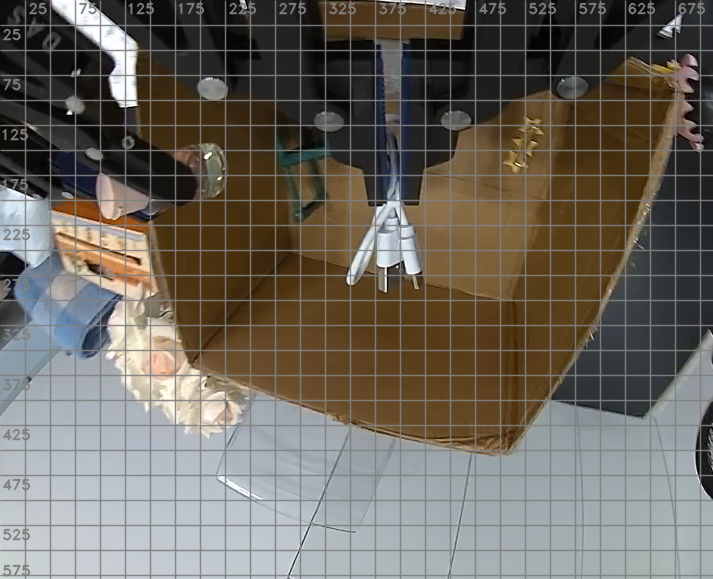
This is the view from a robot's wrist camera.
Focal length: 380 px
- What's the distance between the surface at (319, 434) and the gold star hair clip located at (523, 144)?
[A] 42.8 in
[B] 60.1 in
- A
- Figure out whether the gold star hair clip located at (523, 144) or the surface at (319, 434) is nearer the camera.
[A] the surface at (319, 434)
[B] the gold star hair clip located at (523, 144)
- B
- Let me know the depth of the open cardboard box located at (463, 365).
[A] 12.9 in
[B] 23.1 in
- A
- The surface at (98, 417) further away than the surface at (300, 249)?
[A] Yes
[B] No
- A
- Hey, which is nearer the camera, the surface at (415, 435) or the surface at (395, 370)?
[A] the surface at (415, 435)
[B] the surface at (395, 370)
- A
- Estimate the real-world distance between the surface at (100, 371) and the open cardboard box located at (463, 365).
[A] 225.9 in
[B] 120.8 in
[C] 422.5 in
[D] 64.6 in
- D
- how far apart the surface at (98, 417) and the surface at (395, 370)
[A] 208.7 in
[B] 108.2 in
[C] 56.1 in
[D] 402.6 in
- C
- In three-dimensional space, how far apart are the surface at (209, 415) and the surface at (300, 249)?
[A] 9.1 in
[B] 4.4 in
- A
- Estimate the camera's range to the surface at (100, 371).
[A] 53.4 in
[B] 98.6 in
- A
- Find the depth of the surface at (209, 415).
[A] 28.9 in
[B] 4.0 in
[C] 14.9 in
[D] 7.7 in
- C
